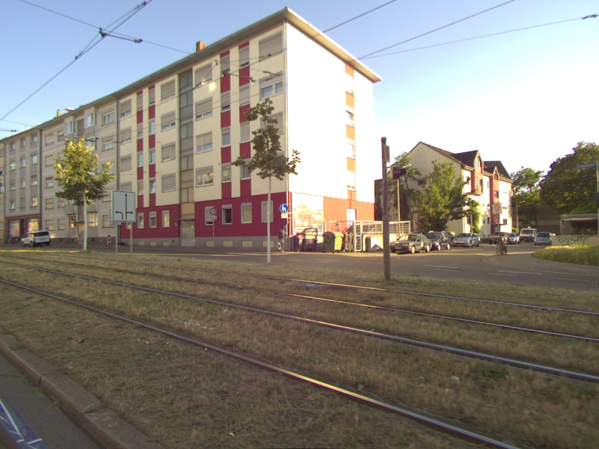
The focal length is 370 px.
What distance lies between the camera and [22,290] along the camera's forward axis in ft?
26.7

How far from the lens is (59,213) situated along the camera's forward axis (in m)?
47.3

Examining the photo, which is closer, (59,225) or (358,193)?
(358,193)

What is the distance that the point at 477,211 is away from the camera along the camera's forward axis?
53069 mm

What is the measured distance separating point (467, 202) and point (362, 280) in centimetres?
3975

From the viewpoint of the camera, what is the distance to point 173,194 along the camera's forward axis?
3342 centimetres

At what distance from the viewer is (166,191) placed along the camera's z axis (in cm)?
3410

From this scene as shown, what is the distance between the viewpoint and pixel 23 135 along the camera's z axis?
53133 millimetres

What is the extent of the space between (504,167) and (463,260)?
61.0 metres

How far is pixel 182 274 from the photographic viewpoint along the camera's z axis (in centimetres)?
1049

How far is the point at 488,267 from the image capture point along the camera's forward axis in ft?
51.6

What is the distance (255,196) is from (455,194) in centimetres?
2621

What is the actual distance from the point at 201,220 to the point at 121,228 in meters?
12.9

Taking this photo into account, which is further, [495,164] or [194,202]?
[495,164]

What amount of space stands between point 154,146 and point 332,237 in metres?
20.5

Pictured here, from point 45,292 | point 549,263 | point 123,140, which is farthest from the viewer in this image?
point 123,140

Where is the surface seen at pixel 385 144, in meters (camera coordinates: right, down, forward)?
(2.04, -1.86, 8.90)

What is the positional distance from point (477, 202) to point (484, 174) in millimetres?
7504

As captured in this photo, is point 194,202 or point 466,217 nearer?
point 194,202

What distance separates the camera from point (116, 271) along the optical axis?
11466 millimetres

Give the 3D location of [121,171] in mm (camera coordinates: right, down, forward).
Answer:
(-18624, -5368, 39047)

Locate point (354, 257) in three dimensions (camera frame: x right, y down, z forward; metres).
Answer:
(3.14, 1.82, 21.46)

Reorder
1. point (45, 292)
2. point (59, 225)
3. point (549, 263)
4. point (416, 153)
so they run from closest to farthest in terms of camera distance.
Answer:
point (45, 292), point (549, 263), point (59, 225), point (416, 153)
